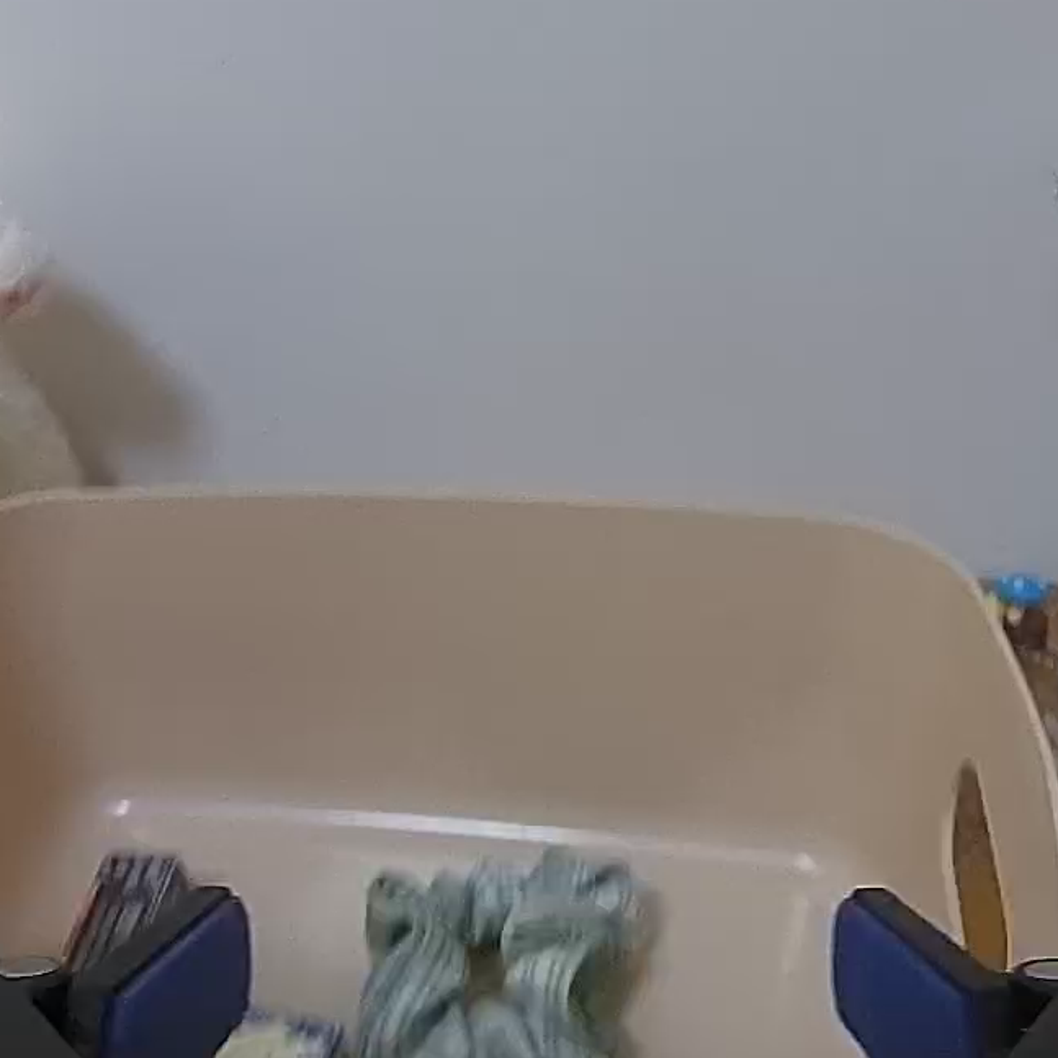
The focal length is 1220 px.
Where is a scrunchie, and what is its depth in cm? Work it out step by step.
Position in the image: (529, 1039)
Edges: (369, 951), (614, 1005)
Size in pixels = sqrt((614 - 369)**2 + (1005 - 951)**2) = 251 px
True size ~ 6.5 cm
Depth = focal length * true size / size in pixels = 1220 * 6.5 / 251 = 31.6 cm
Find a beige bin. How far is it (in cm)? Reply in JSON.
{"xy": [283, 692], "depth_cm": 36.6}
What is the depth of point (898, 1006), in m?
0.114
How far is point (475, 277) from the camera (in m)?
0.482
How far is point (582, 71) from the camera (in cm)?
43.2
